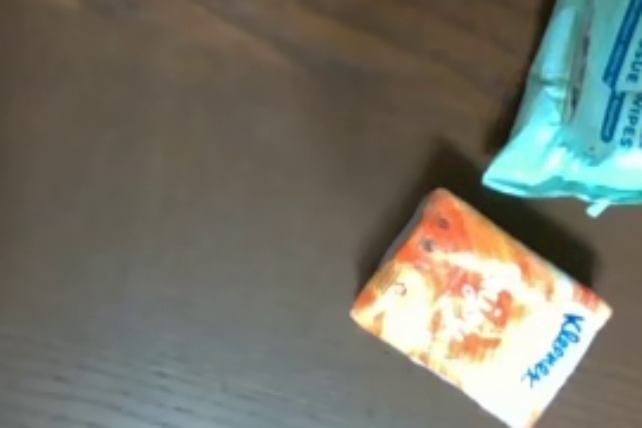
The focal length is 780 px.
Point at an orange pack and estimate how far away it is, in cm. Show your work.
Pixel: (469, 303)
Opposite edges: (392, 250), (570, 373)
Size in the image = √((570 - 392)² + (373 - 250)²) = 216 px
Physical size ≈ 7.3 cm
Depth = focal length × physical size / size in the image = 780 × 7.3 / 216 = 26.4 cm
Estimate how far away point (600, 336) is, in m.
0.29
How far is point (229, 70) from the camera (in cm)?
27.0
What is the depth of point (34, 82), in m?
0.26
